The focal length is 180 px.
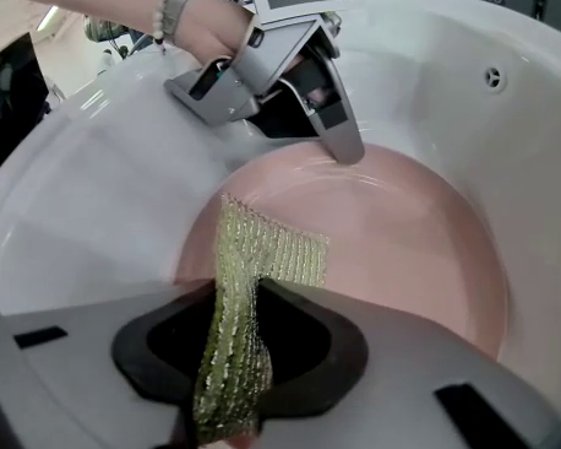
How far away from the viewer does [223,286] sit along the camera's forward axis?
0.307ft

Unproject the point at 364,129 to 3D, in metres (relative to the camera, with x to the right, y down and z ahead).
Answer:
(0.110, -0.114, 0.209)

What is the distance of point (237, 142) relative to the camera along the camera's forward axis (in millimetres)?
190

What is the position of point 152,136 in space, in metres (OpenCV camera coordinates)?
(-0.095, -0.064, 0.107)

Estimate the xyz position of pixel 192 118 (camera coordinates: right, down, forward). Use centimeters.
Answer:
(-7.7, -9.4, 13.6)

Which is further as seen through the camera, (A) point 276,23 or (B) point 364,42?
(B) point 364,42

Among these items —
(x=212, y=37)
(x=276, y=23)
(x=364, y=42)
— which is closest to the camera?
(x=276, y=23)

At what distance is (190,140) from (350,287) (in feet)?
0.59

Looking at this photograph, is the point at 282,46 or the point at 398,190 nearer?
the point at 282,46

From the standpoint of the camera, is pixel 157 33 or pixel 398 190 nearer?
pixel 157 33

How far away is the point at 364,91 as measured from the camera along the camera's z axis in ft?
0.61

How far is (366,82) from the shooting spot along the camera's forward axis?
0.18 m

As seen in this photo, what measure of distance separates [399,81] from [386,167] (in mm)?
120

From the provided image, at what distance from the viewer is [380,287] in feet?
0.46

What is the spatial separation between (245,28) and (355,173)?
161mm

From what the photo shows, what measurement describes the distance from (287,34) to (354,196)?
14.4cm

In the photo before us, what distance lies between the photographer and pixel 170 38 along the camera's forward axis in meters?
0.09

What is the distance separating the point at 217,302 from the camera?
0.09m

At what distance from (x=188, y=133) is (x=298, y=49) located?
112 mm

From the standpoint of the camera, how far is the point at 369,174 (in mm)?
178

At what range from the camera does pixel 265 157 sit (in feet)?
0.53

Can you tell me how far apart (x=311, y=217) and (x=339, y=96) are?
0.332ft

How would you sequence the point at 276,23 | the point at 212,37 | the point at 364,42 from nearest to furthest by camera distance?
the point at 276,23
the point at 212,37
the point at 364,42
